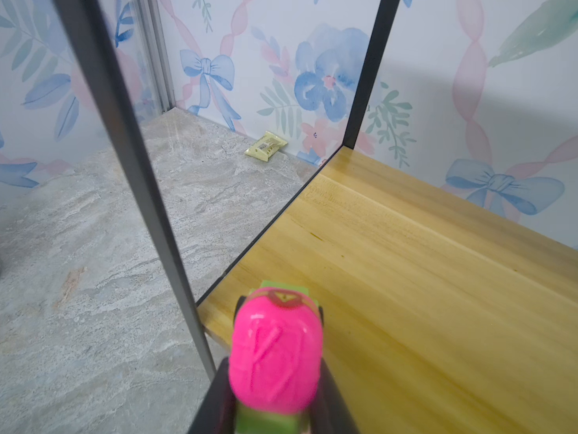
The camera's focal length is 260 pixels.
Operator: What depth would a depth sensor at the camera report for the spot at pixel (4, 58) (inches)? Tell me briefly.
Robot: 14.4 inches, roughly.
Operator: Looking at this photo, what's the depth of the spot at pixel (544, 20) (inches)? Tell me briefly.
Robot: The depth is 12.6 inches.
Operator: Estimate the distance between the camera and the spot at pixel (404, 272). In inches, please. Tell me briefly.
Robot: Its depth is about 6.9 inches.
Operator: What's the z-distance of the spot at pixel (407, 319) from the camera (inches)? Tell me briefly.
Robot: About 6.0 inches.
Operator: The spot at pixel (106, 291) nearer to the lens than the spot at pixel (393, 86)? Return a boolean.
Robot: True
